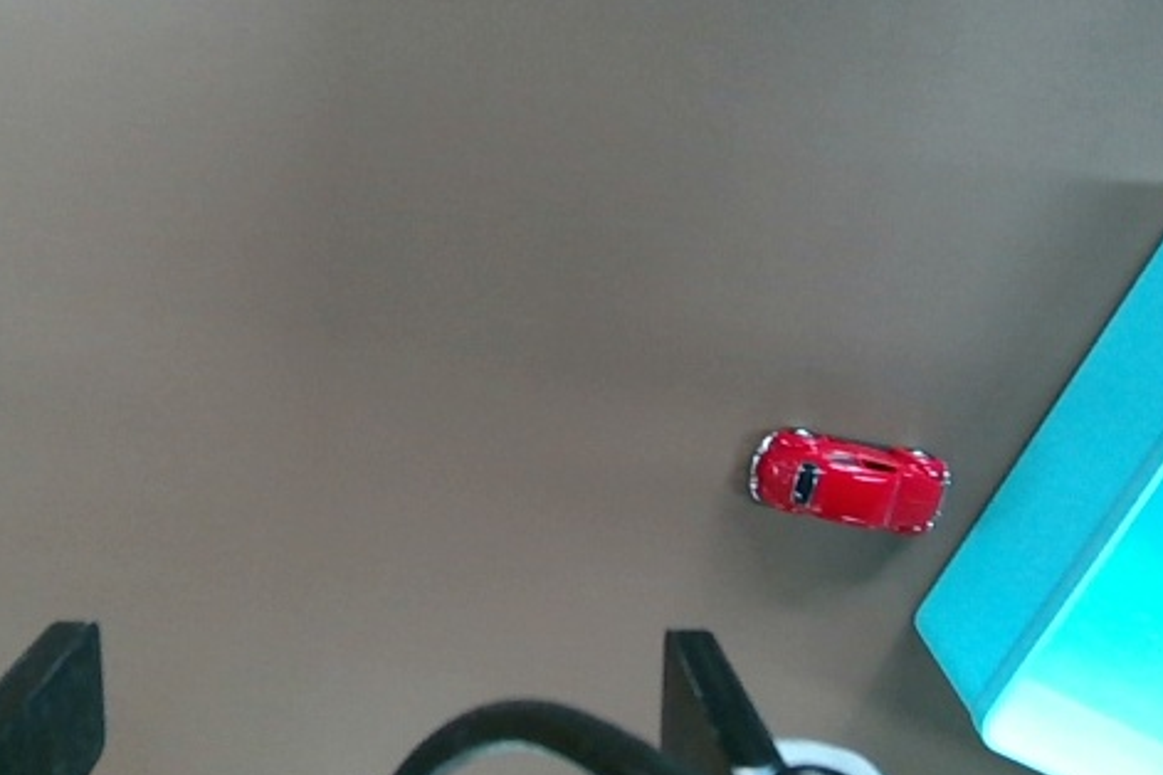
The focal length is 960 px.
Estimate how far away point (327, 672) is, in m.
0.52
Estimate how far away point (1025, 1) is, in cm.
42.5
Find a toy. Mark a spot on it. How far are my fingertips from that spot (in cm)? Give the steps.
Where the fingertips would meet: pixel (390, 647), depth ≈ 16.4 cm
Toy: pixel (848, 482), depth ≈ 45.7 cm
Ahead = object depth - fingertip depth = 45.7 - 16.4 = 29.3 cm
Right of the fingertips ≈ 20.0 cm
Down from the fingertips ≈ 2.8 cm
Distance = √(ahead² + right² + down²) = √(29.3² + 20.0² + 2.8²) = 35.6 cm
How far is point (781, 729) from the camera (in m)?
0.53
